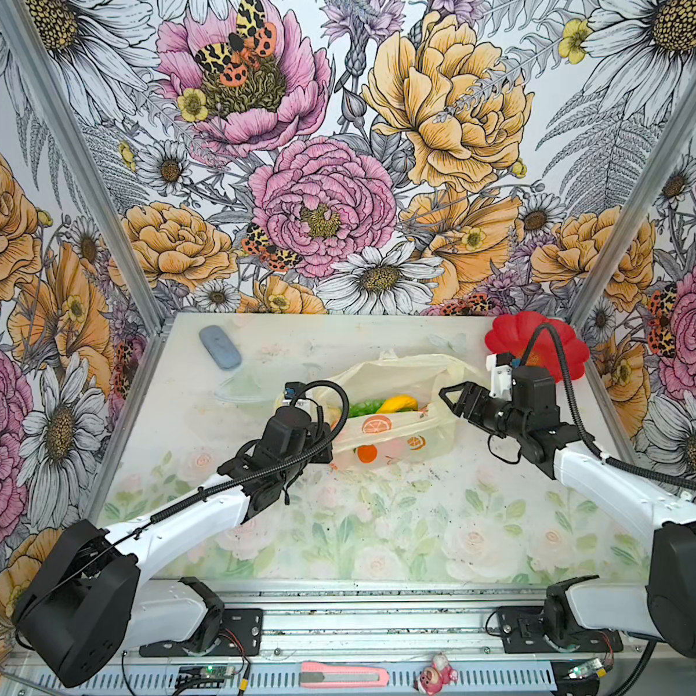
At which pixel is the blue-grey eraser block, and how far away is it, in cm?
(221, 349), 113.0 cm
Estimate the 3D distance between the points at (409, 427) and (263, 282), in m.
0.579
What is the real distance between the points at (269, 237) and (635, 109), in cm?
80.9
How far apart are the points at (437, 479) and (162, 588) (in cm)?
56.4
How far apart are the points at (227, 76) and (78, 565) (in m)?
0.825
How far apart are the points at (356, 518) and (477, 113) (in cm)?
84.0
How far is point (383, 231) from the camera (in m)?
1.065
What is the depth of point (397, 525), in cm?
87.8
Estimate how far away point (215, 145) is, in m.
0.907
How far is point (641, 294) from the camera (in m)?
1.013
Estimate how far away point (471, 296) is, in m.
1.223
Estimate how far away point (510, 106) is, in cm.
86.0
